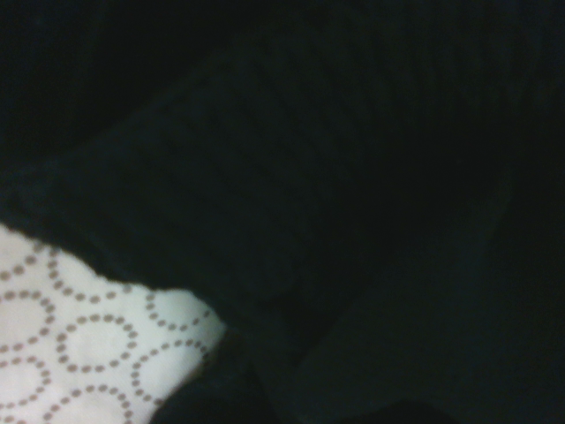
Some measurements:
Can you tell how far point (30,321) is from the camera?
The camera is 9.5 centimetres from point (30,321).
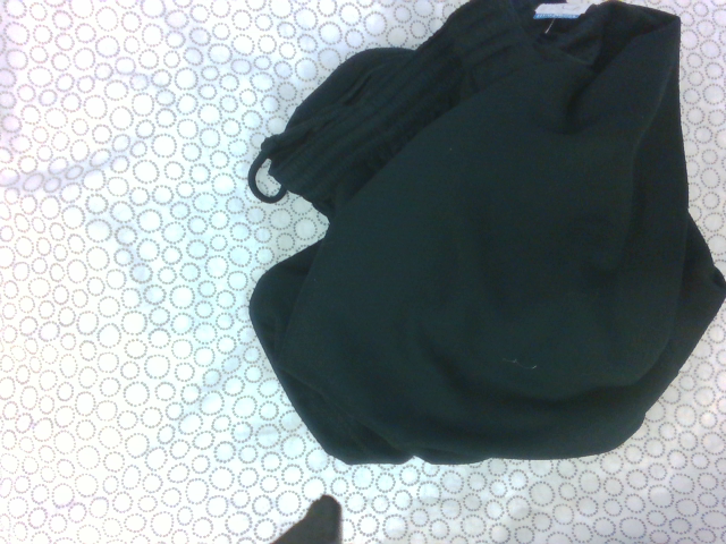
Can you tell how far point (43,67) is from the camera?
The camera is 51.9 centimetres from point (43,67).
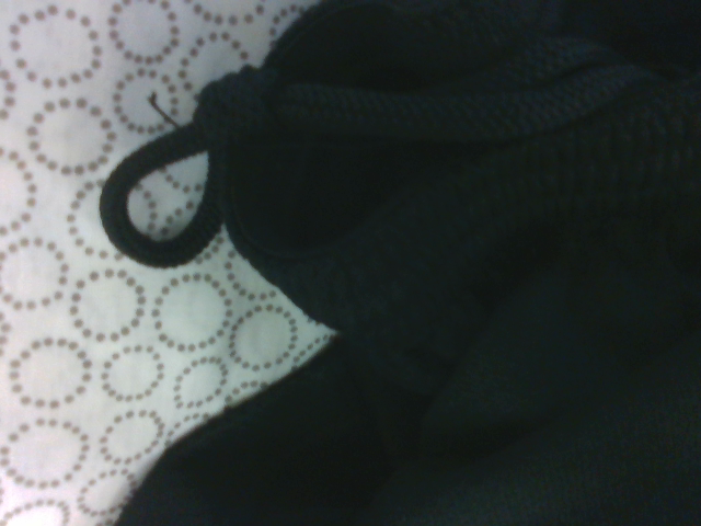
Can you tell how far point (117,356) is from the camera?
The camera is 14.6 centimetres from point (117,356).
